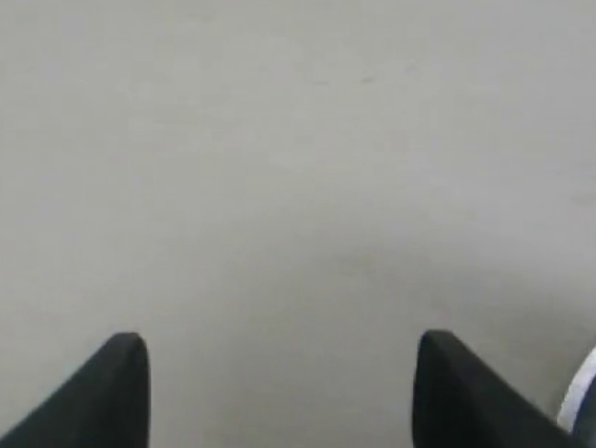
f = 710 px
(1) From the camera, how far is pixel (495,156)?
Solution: ~321 mm.
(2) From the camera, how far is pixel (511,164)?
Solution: ~318 mm.
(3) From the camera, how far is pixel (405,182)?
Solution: ~323 mm.
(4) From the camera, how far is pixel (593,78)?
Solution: ~329 mm.
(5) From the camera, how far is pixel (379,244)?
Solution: ~313 mm.
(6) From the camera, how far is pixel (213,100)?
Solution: ~355 mm.
